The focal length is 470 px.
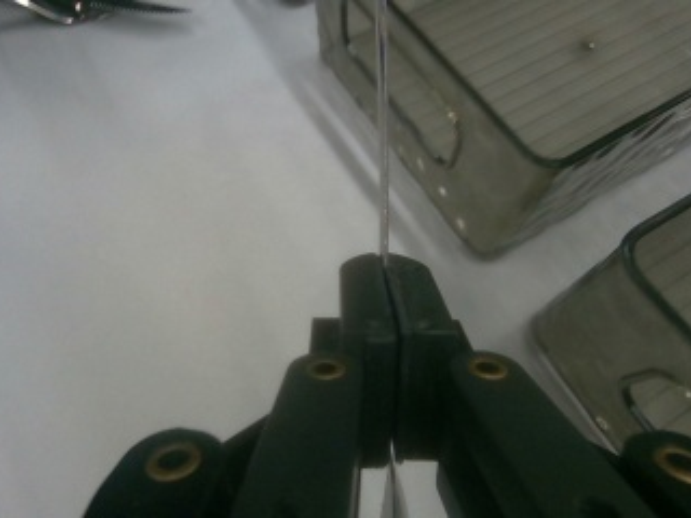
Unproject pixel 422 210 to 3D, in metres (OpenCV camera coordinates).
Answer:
(0.036, -0.023, 0.220)

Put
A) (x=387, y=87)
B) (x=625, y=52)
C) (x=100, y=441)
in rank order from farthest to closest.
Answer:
(x=625, y=52)
(x=387, y=87)
(x=100, y=441)

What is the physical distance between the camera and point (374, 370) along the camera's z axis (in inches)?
3.09

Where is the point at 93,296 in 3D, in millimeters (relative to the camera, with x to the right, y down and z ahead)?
(-110, 17, 203)

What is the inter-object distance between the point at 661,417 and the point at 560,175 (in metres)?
0.08

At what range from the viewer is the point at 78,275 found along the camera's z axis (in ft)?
0.68

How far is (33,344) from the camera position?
19.4 centimetres

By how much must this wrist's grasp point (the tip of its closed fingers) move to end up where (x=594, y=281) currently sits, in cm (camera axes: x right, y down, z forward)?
(6.9, 0.0, 3.1)

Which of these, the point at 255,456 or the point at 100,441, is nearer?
the point at 255,456

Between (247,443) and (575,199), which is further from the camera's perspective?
(575,199)

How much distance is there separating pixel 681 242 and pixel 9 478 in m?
0.29

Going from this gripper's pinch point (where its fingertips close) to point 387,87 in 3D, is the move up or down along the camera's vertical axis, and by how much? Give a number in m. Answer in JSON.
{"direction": "up", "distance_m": 0.081}

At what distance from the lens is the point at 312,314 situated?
20.0 centimetres

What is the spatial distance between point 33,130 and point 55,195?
0.04 meters

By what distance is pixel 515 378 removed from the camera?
6.9 centimetres

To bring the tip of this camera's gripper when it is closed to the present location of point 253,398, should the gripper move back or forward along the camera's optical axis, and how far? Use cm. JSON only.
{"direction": "forward", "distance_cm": 7.4}

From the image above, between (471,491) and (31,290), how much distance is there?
0.21 m

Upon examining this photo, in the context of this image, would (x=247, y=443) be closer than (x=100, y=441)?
Yes

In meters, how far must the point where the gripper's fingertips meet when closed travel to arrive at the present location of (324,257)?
0.10

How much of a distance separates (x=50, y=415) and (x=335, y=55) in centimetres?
20.5

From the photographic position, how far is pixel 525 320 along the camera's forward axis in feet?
0.66

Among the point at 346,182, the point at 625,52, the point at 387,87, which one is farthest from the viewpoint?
the point at 625,52

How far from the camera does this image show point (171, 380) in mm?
189

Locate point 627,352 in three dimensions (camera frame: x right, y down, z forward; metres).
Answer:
(0.086, 0.029, 0.144)

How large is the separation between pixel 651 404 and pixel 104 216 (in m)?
0.23

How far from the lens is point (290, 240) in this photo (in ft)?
0.70

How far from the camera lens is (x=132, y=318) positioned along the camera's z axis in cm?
19.9
